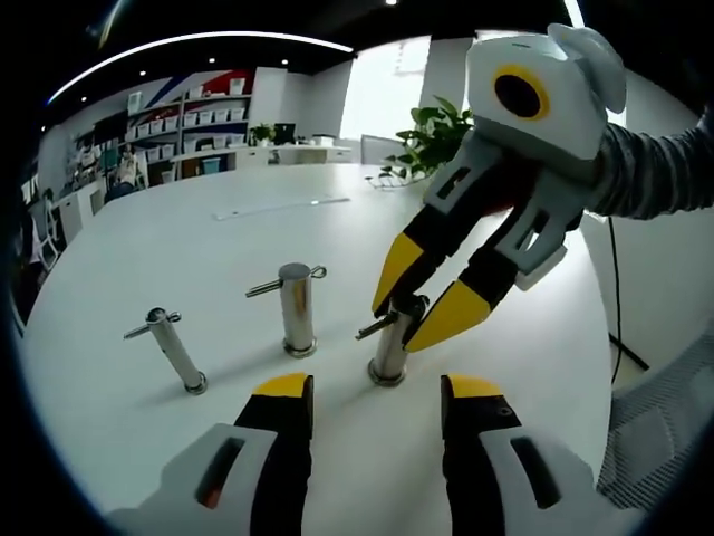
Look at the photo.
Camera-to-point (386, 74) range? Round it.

110 in

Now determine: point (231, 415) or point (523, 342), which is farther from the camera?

point (523, 342)

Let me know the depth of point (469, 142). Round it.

5 in

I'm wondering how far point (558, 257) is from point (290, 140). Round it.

155 in

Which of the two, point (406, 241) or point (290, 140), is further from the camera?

point (290, 140)

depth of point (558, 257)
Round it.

3 in

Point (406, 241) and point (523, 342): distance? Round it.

7 in

